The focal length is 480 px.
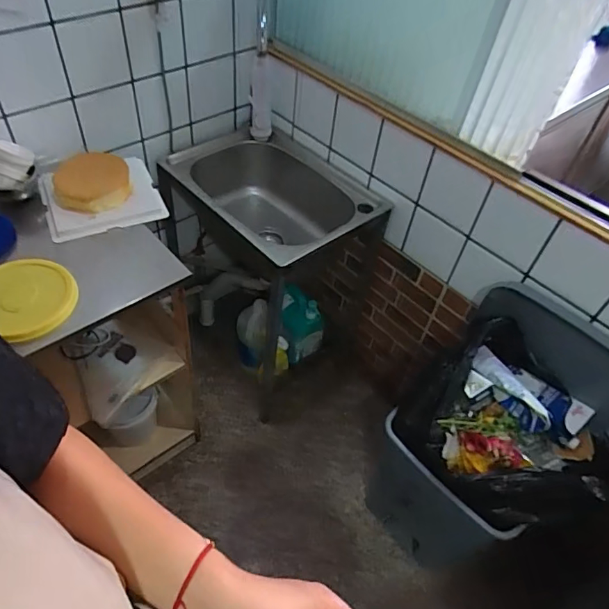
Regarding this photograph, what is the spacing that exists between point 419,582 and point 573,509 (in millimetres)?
542

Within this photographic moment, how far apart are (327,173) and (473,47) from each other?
45.1 centimetres

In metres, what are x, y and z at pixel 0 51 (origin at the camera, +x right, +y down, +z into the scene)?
(-0.583, -0.483, 0.921)

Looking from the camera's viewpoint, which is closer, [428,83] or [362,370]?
[428,83]

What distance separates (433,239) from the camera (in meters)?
1.232

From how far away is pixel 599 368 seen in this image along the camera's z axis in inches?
42.31

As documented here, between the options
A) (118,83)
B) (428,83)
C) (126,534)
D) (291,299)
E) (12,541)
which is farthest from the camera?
(291,299)

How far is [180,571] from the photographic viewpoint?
35.0cm

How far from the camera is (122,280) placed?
3.006 feet

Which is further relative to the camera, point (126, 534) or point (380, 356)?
point (380, 356)

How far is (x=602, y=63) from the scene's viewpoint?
2167 millimetres

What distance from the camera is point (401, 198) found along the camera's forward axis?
1240mm

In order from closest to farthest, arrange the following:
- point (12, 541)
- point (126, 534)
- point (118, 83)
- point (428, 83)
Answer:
point (12, 541), point (126, 534), point (118, 83), point (428, 83)

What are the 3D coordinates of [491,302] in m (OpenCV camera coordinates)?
(0.412, -0.002, 1.101)

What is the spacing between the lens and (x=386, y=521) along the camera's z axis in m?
1.408

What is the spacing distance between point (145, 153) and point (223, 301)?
595mm

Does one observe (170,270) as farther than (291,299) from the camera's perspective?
No

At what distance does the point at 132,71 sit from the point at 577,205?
1003mm

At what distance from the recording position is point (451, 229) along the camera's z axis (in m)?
1.174

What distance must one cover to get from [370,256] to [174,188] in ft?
1.995

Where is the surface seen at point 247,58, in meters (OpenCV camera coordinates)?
(-0.150, -0.633, 1.274)

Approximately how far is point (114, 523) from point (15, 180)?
0.889 m

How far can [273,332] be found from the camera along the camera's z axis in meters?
1.499
